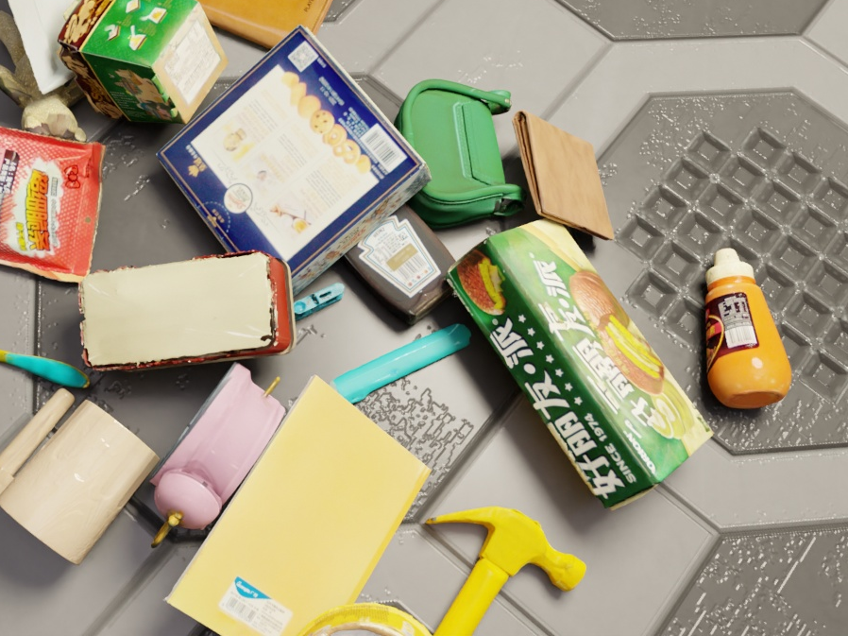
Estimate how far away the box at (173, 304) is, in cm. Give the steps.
Edges: (81, 323), (292, 300)
Actual size across the line of sight ~ 17.6 cm
Size in the image = sqrt((292 - 81)**2 + (323 - 300)**2) = 212 px
Focal length ~ 870 px
Distance = focal length * actual size / size in the image = 870 * 17.6 / 212 = 72.2 cm
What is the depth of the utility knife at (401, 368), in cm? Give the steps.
Edges: (339, 393), (468, 328)
Actual size across the line of sight ~ 13.0 cm
Size in the image = sqrt((468 - 339)**2 + (393 - 328)**2) = 144 px
Distance = focal length * actual size / size in the image = 870 * 13.0 / 144 = 78.5 cm
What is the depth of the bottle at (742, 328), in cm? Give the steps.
Edges: (714, 253), (765, 407)
Actual size across the line of sight ~ 14.7 cm
Size in the image = sqrt((765 - 714)**2 + (407 - 253)**2) = 162 px
Distance = focal length * actual size / size in the image = 870 * 14.7 / 162 = 78.9 cm
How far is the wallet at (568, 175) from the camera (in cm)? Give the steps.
Edges: (516, 112), (612, 239)
Actual size across the line of sight ~ 14.8 cm
Size in the image = sqrt((612 - 516)**2 + (239 - 112)**2) = 159 px
Distance = focal length * actual size / size in the image = 870 * 14.8 / 159 = 81.0 cm
